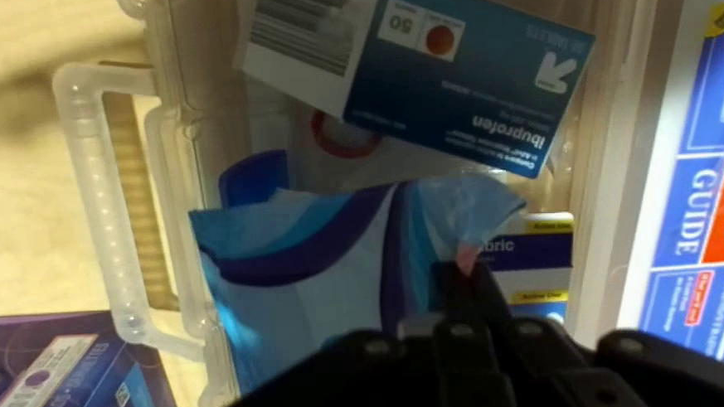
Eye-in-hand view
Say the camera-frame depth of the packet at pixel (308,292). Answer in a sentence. That's 17.5 centimeters.
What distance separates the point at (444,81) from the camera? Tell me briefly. Roughly 20.5 centimeters.
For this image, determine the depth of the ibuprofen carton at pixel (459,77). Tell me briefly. 20.5 centimeters.
